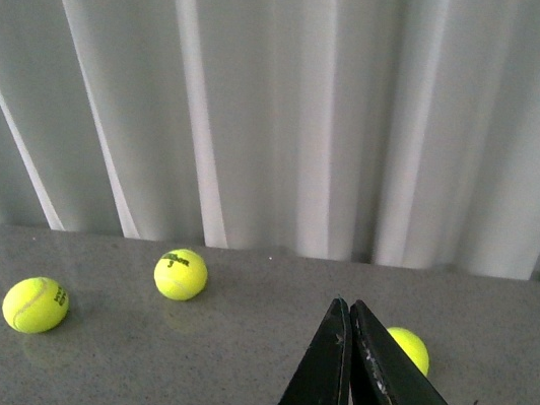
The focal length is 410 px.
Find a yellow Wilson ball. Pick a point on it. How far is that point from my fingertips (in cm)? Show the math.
Where the fingertips would meet: at (337, 310), depth ≈ 10.0 cm
Yellow Wilson ball: at (410, 342), depth ≈ 42.7 cm
Forward = object depth − fingertip depth = 42.7 − 10.0 = 32.7 cm
Right of the fingertips ≈ 10.3 cm
Down from the fingertips ≈ 10.7 cm
Total distance = √(forward² + right² + down²) = √(32.7² + 10.3² + 10.7²) = 35.9 cm
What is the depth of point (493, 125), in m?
0.527
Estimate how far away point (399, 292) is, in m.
0.594
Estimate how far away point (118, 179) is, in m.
0.610
